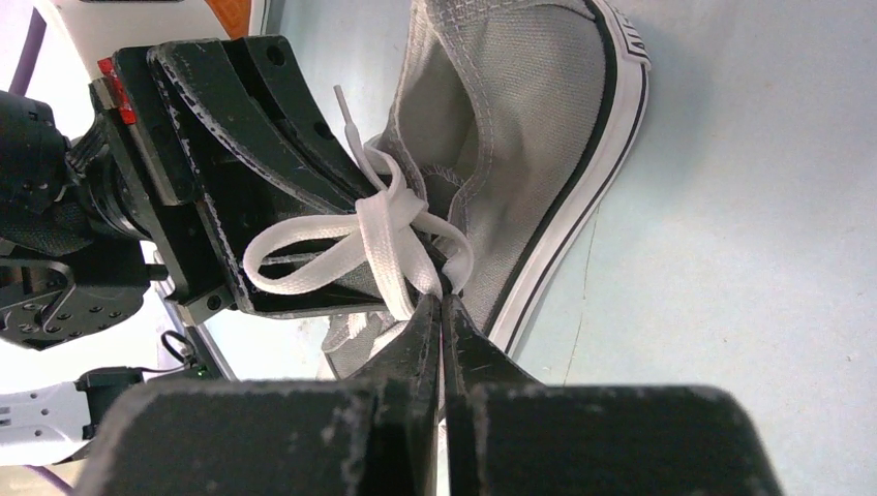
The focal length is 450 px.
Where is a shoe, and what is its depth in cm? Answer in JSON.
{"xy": [507, 138], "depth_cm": 14.0}
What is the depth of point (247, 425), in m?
0.03
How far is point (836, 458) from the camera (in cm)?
12.1
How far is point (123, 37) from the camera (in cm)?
14.7
